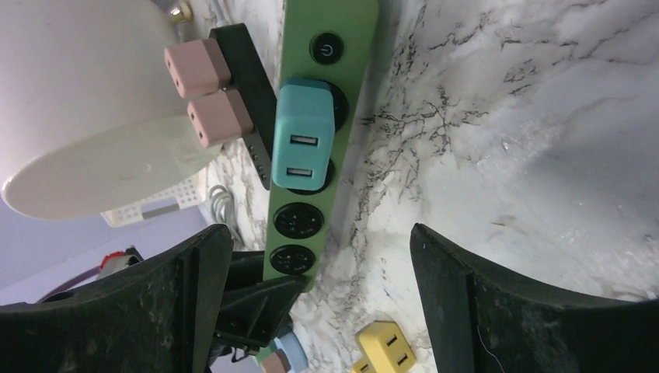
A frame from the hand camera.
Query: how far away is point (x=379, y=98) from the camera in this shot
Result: 20.9 centimeters
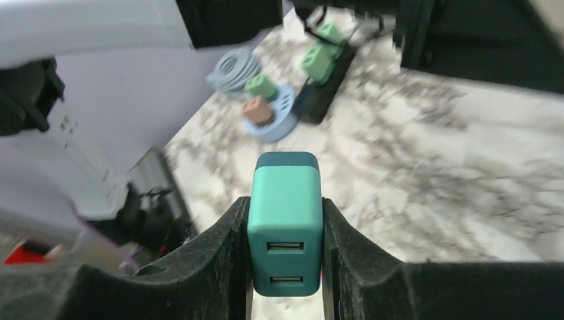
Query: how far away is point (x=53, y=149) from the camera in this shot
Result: 39.1 centimeters
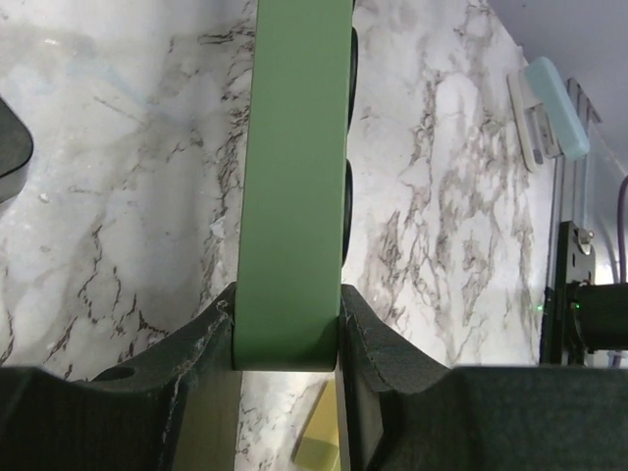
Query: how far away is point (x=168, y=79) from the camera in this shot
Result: 19.4 centimeters
